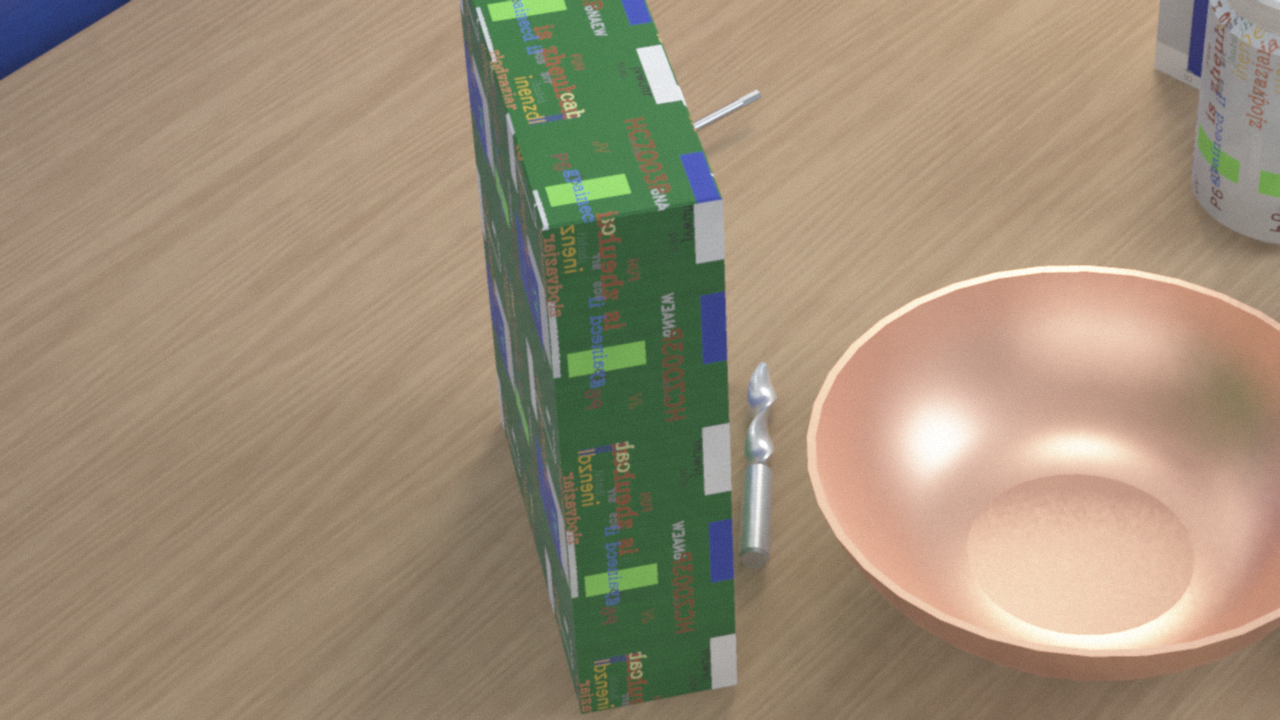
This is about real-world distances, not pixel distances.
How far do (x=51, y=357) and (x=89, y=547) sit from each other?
0.110 metres

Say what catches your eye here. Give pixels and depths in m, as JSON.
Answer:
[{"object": "bowl", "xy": [1063, 469], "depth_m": 1.101}]

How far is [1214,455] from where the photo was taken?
1.090 m

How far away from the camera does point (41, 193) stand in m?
1.256

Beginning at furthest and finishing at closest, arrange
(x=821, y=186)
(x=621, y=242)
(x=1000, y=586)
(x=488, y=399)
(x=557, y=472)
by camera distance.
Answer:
(x=821, y=186)
(x=488, y=399)
(x=1000, y=586)
(x=557, y=472)
(x=621, y=242)

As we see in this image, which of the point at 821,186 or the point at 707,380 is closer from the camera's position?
the point at 707,380

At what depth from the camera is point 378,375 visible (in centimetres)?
116.2

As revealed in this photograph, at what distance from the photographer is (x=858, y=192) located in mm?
1234

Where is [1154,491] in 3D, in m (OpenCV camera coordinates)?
(0.188, 0.048, 1.090)

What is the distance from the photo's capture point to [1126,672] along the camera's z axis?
975 mm

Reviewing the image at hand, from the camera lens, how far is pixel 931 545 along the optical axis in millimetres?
1072

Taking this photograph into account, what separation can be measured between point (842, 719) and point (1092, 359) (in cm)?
18.2

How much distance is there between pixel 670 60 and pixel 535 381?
0.358 meters

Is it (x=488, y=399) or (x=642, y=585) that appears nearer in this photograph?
(x=642, y=585)

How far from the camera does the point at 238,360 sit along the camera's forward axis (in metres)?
1.172

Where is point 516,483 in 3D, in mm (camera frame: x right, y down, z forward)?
(-46, 46, 1114)

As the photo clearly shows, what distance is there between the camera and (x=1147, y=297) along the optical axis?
1.103 m

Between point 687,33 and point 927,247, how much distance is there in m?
0.180
